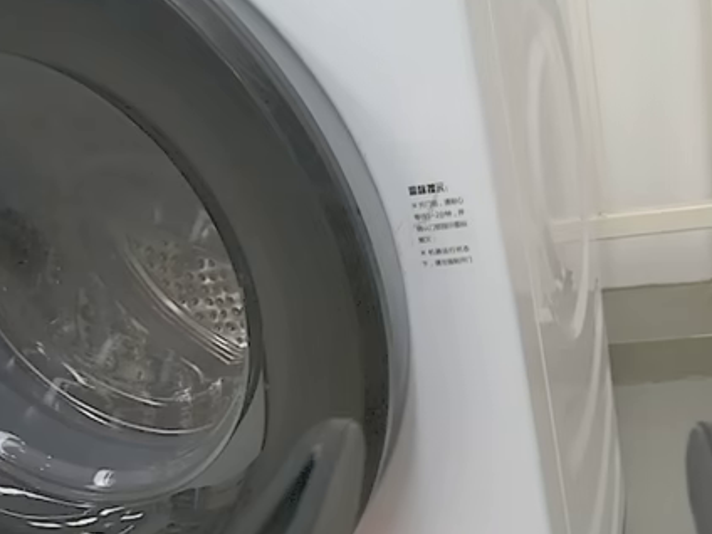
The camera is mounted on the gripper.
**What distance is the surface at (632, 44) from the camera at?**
around 1402 millimetres

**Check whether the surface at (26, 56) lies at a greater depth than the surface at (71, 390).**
no

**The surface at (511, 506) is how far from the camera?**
around 519 millimetres

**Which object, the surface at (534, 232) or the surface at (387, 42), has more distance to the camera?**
the surface at (534, 232)

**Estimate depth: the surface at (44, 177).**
around 589 millimetres

